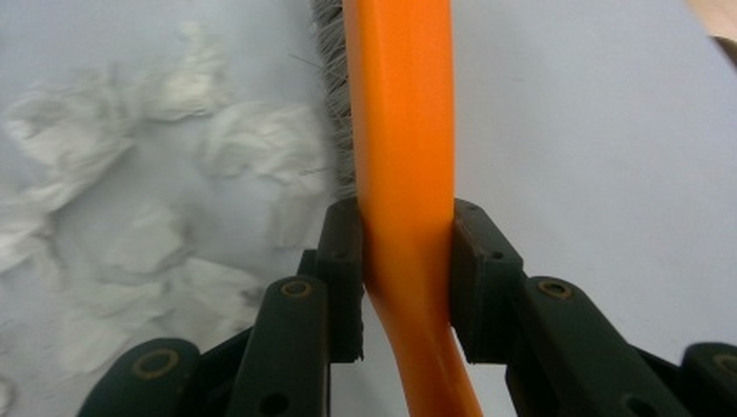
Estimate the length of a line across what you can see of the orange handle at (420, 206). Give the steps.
Real span ≈ 2.2 cm
Opposite edges: (362, 211), (453, 204)
Span in pixels = √((453 - 362)² + (211 - 204)²) = 91 px
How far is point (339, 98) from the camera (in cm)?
15.8
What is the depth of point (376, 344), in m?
0.15
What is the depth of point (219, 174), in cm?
15.8
